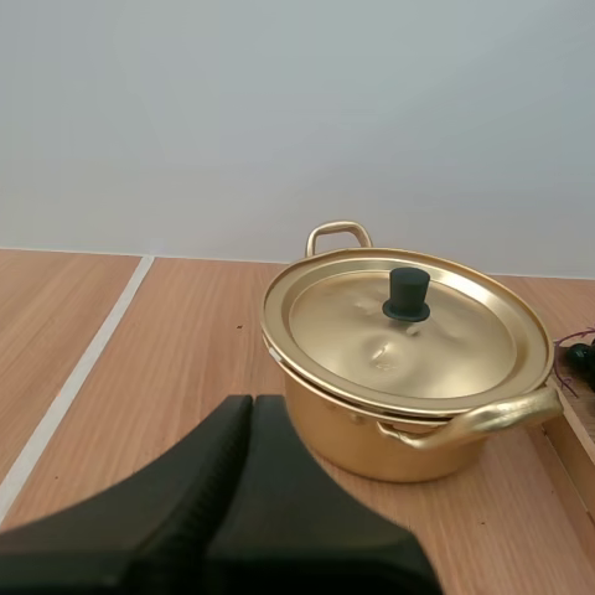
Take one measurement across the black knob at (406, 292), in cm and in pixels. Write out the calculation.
True size: about 3.0 cm
Edges: (406, 268), (406, 320)
Apparent size = 320 - 268 = 52 px
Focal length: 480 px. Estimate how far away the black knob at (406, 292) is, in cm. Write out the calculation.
Depth = focal length * true size / apparent size = 480 * 3.0 / 52 = 27.7 cm
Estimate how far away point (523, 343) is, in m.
0.277
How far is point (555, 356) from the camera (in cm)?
35.4
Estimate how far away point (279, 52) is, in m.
0.397
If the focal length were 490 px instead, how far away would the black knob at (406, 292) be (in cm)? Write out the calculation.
Depth = focal length * true size / apparent size = 490 * 3.0 / 52 = 28.3 cm
